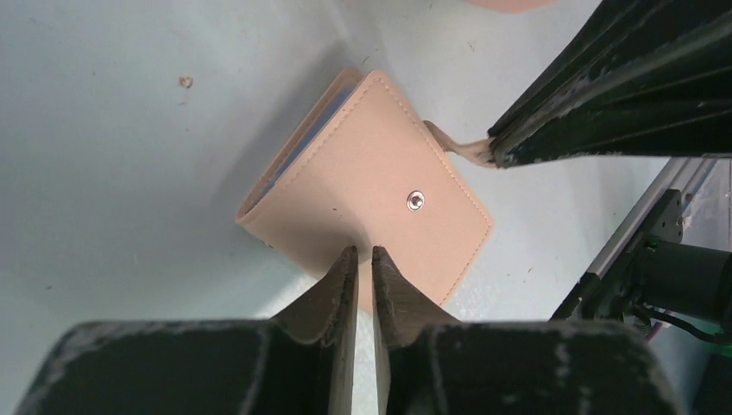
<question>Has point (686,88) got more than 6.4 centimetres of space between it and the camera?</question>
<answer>yes</answer>
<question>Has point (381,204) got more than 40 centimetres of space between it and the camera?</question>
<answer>no</answer>
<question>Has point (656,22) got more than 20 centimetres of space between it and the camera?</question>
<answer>no</answer>
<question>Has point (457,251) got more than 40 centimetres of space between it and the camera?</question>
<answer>no</answer>
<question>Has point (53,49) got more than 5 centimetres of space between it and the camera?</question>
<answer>yes</answer>
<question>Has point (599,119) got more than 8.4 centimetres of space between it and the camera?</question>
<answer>yes</answer>
